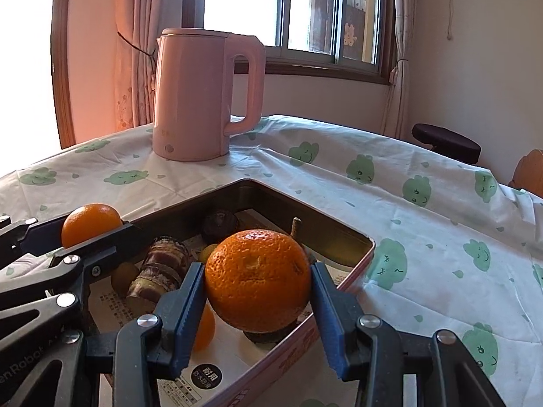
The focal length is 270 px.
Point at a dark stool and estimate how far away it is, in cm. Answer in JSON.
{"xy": [448, 143], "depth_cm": 150.9}
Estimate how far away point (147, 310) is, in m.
0.158
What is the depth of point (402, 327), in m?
0.168
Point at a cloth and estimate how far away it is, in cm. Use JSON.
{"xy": [477, 258], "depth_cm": 23.3}
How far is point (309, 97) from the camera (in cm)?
151.6
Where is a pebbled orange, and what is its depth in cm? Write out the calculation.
Location: (258, 272)
Endpoints: (204, 281), (310, 281)
Apparent span = 310 − 204 = 106 px
Physical span ≈ 4.2 cm
Distance = focal length × physical span ÷ apparent span = 270 × 4.2 ÷ 106 = 10.7 cm
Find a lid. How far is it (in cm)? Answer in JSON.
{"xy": [168, 30], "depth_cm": 33.9}
